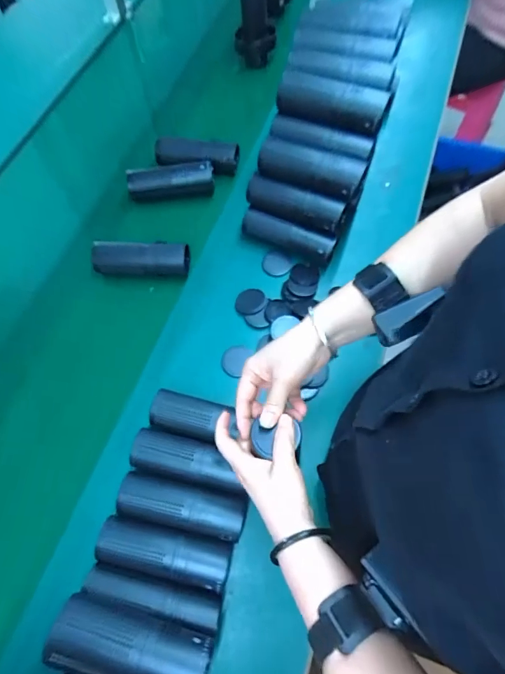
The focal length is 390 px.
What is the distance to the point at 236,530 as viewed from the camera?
0.474 m

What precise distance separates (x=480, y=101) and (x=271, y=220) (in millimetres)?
1385

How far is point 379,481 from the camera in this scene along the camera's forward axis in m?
0.288

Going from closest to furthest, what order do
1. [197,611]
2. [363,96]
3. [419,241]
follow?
[419,241]
[197,611]
[363,96]

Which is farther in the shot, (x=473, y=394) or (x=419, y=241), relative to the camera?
(x=419, y=241)

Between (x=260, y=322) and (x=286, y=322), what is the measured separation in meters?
0.042

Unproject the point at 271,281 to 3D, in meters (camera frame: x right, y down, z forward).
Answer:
(0.032, -0.095, 0.671)

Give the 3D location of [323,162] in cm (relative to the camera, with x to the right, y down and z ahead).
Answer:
(10.6, -26.3, 59.6)

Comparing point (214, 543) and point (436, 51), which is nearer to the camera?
point (214, 543)

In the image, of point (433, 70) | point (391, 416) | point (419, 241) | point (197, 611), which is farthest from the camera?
point (433, 70)

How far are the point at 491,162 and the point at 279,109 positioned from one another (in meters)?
1.131

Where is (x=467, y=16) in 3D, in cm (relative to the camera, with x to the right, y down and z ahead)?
(62.1, -92.6, 116.8)

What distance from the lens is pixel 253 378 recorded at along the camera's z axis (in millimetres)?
423

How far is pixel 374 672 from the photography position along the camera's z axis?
25.5cm

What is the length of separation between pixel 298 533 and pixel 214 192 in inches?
25.93

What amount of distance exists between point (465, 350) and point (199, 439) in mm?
389

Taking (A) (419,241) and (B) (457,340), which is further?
(A) (419,241)

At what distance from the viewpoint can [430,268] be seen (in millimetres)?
375

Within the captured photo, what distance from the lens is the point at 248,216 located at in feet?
2.254

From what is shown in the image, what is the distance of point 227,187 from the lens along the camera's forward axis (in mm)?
789

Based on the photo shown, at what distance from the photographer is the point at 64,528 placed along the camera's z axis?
0.609 metres

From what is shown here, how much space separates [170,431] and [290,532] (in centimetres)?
24.2

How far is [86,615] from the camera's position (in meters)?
0.396
